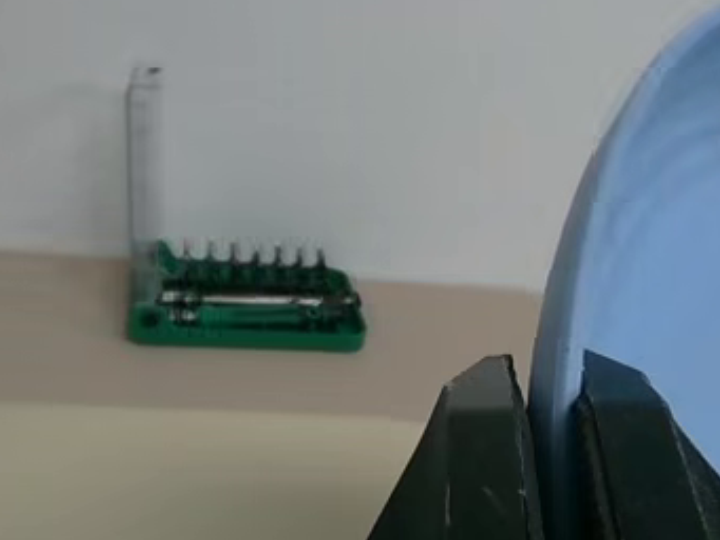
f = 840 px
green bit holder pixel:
(250, 302)
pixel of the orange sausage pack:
Not in the image
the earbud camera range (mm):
No earbud in view
